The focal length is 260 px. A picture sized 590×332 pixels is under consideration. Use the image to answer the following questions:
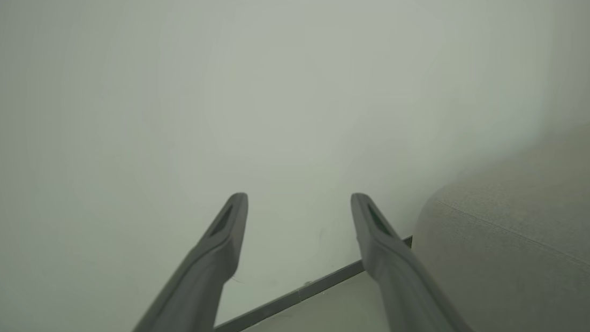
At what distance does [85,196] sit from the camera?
0.525 metres

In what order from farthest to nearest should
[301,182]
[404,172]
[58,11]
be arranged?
[404,172] > [301,182] > [58,11]

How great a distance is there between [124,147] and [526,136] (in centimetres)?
135.0

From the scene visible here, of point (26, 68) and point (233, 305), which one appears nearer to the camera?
point (26, 68)

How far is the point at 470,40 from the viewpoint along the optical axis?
0.761 m

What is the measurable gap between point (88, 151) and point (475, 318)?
31.43 inches

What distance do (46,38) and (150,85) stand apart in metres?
0.180

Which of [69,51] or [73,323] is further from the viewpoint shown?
[73,323]

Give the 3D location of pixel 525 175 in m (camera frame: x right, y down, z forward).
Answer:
(0.446, 0.020, 0.481)

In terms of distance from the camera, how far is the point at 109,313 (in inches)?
23.29

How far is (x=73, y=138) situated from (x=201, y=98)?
0.812ft

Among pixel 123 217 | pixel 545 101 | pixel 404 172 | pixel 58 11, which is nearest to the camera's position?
pixel 58 11

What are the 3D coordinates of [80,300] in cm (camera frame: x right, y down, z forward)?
(-46.8, 29.2, 56.2)

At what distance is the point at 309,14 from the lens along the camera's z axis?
58.1 cm

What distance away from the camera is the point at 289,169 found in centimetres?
66.5

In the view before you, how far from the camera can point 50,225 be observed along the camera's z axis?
0.514 metres

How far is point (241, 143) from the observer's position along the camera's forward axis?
607 mm

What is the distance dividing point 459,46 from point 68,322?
1.226 meters

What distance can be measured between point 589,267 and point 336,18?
62.9 cm

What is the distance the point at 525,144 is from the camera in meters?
0.986

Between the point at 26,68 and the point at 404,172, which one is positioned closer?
the point at 26,68

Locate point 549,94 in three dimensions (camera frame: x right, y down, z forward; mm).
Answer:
(1018, -287, 975)

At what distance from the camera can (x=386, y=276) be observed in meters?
0.071
